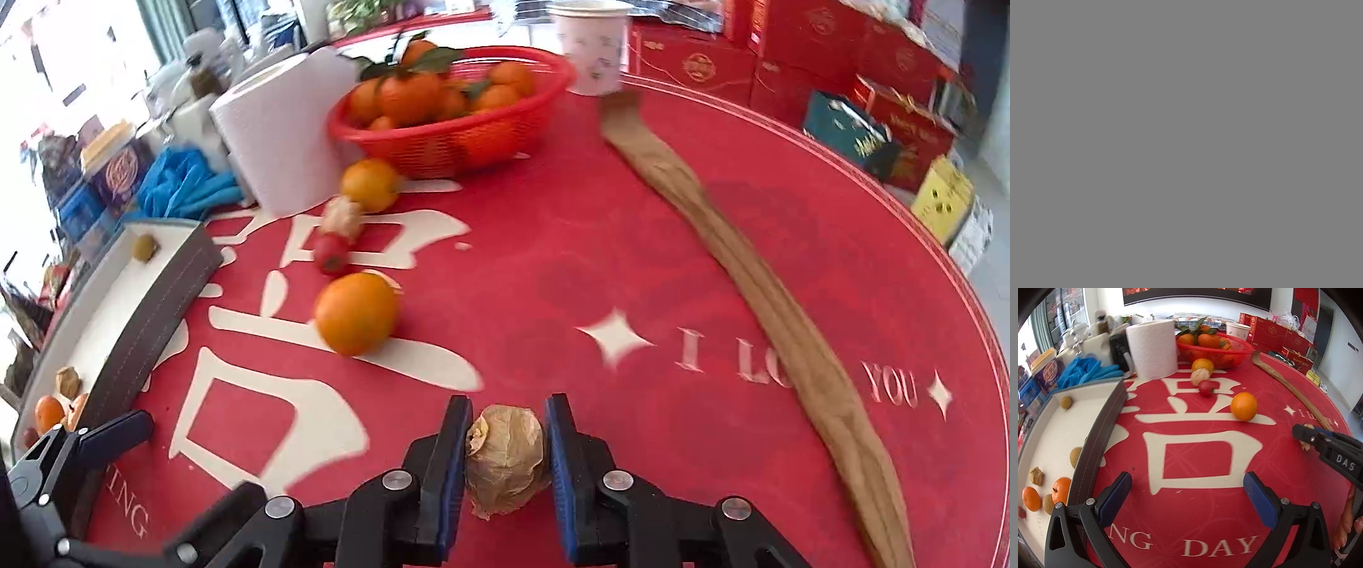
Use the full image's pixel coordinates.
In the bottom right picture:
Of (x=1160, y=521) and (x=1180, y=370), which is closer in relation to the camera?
(x=1160, y=521)

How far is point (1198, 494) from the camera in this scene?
0.108 metres

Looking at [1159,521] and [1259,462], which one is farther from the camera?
[1259,462]

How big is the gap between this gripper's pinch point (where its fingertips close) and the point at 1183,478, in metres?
0.014

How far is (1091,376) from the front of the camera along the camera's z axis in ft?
0.593

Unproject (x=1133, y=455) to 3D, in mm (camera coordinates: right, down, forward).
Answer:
(-56, 21, 130)

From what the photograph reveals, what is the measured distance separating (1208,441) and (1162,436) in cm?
5.0

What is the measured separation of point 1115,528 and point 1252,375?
31.8 cm

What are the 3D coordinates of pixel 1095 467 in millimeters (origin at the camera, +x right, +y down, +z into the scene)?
(-98, 35, 112)

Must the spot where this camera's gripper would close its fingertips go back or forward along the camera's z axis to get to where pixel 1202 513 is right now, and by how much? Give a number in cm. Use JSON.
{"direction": "back", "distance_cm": 3.2}

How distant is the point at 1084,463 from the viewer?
95 mm

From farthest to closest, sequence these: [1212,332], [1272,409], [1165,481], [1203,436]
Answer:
[1212,332], [1272,409], [1203,436], [1165,481]

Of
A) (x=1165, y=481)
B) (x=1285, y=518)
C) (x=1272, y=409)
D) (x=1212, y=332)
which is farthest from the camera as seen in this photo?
(x=1212, y=332)

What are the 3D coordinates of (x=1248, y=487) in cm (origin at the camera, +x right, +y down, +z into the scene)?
(5.2, 4.5, 9.8)

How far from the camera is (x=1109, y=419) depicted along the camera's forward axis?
0.451 ft

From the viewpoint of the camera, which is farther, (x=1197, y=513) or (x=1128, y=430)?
(x=1128, y=430)

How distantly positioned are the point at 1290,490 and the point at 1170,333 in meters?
0.263

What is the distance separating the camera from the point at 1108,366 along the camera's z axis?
0.199 meters

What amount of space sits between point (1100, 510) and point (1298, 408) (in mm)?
299

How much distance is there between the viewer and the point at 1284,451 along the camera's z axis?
0.425ft

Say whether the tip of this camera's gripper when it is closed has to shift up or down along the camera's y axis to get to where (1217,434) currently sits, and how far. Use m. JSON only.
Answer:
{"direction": "up", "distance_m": 0.035}

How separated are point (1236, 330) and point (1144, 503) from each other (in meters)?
0.412

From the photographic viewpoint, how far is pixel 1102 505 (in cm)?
6.1

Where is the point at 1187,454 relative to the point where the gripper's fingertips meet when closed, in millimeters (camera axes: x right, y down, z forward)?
(0, -16, 1)

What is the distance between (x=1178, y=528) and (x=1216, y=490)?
0.048 metres

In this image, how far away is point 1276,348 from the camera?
945 millimetres

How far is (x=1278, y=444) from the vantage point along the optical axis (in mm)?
136
